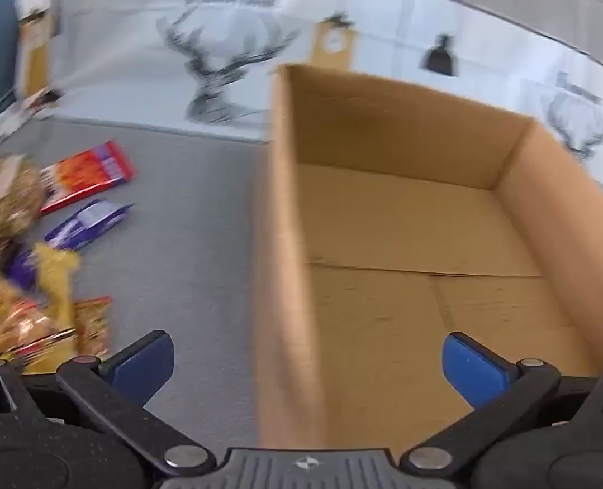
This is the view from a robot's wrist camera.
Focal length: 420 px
How far into the scene is the point at <211, 183>, counting from the camera? No need to be exact.
=> 0.45 m.
what is the distance from camera to the point at <289, 44> minus the distance to the point at <189, 326>
No need to be exact.
=> 0.24 m.
How far is the point at <204, 58> from me, looking through this camera? No need to be exact.
=> 0.53 m.
What is the Euclidean distance between the point at <289, 44> and the point at <483, 15>? No need to be exact.
=> 0.32 m.
